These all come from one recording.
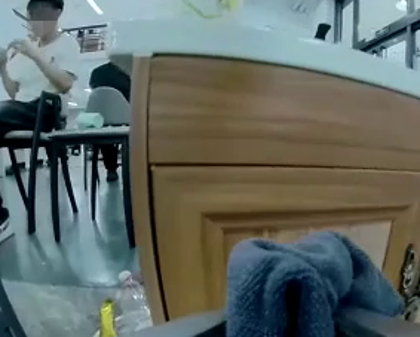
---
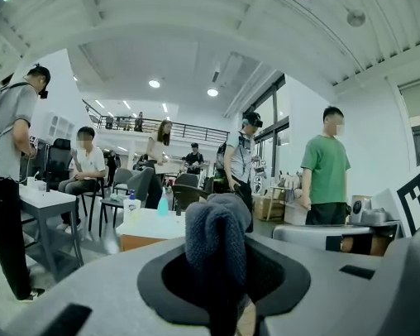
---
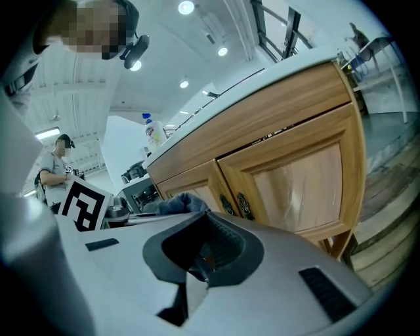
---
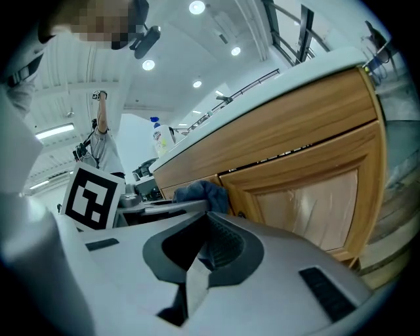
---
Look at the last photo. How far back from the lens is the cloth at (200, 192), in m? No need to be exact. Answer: 0.16
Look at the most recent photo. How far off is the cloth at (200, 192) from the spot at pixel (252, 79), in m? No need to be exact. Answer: 6.46
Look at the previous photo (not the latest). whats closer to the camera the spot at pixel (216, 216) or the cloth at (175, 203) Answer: spot at pixel (216, 216)
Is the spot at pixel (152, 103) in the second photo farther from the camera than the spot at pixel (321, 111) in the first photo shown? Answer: yep
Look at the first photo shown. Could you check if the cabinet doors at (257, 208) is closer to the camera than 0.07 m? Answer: nope
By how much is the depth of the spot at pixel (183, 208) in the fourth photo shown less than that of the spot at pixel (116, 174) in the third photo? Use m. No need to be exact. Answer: 2.34
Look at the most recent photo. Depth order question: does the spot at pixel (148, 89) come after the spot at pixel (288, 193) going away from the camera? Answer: yep
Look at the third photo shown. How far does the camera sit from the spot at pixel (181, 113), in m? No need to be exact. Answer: 5.87
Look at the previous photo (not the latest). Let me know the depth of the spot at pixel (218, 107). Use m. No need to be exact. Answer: 0.16
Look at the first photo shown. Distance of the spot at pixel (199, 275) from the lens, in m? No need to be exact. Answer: 0.17
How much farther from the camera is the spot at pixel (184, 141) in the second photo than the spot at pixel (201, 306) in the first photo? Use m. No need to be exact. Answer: 5.99
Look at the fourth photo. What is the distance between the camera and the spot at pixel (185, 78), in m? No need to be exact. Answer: 4.03
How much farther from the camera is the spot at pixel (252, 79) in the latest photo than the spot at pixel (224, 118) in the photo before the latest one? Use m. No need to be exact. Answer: 3.88
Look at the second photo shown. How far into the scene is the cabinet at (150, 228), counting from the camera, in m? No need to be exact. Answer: 0.62
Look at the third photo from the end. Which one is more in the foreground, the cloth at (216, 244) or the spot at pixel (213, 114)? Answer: cloth at (216, 244)
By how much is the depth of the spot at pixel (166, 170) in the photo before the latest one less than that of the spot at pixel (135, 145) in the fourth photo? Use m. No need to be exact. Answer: 2.84
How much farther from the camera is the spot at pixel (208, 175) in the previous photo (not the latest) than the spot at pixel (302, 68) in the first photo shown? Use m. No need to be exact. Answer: 0.07
